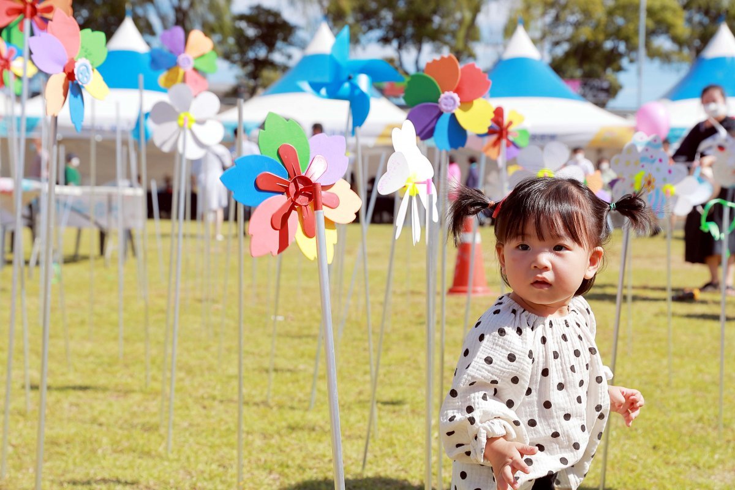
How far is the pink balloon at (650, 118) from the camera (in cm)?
466.4
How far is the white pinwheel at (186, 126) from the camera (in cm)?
313.1
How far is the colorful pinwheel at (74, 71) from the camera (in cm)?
215.6
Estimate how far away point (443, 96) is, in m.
2.37
